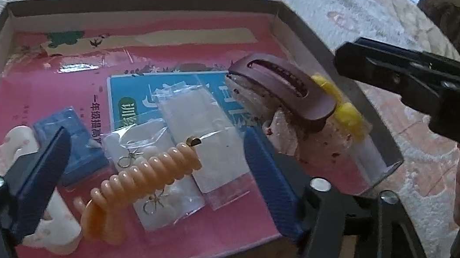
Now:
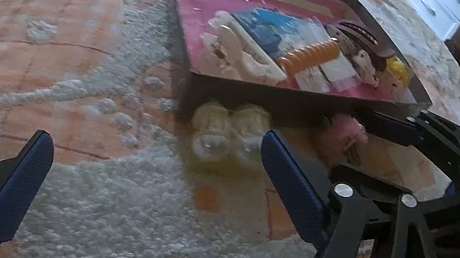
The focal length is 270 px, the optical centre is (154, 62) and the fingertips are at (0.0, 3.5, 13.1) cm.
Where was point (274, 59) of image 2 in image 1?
[82, 194]
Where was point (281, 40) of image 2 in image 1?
[112, 147]
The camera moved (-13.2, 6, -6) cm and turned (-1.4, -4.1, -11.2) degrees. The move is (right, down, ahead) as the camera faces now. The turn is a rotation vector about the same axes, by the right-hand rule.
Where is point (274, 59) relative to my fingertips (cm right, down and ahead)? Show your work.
In image 1: (82, 194)
Lens distortion: too large to triangulate
Estimated depth ≈ 19.9 cm
Right of the camera ≈ 9.5 cm
Down from the camera ≈ -0.2 cm
Offset = (right, down, depth) − fingertips = (9.5, -0.2, 19.9) − (0.0, 3.5, 13.1) = (9.5, -3.7, 6.8) cm
Between the fingers? no
